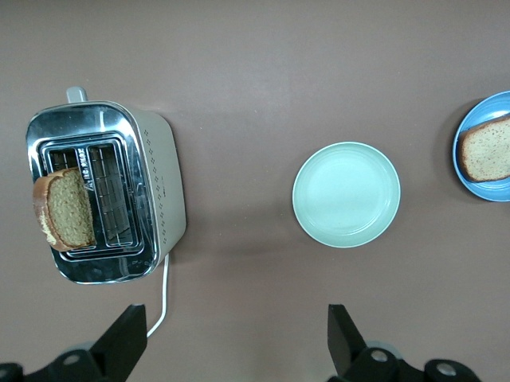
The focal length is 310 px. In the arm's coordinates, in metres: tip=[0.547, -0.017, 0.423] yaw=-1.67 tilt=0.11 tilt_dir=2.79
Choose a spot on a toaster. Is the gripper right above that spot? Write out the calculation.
Toaster: at (121, 146)
Where the gripper would land: (258, 182)
Offset right in the picture: about -0.171 m
Offset up in the picture: about 0.079 m
Picture right, in the arm's axes = (cos(yaw), sin(yaw)) = (cos(-1.67), sin(-1.67)) = (-0.099, -0.995)
Picture up, in the arm's axes = (-sin(yaw), cos(yaw)) = (0.995, -0.099)
Move = offset right * picture right + offset up * picture up = -0.171 * (-0.099, -0.995) + 0.079 * (0.995, -0.099) = (0.096, 0.162) m
Goal = tip + move = (0.547, -0.017) + (0.096, 0.162) = (0.643, 0.145) m
Distance to move = sqrt(0.096^2 + 0.162^2) = 0.188 m
Lined up (within 0.02 m)? 0.188 >= 0.02, so no
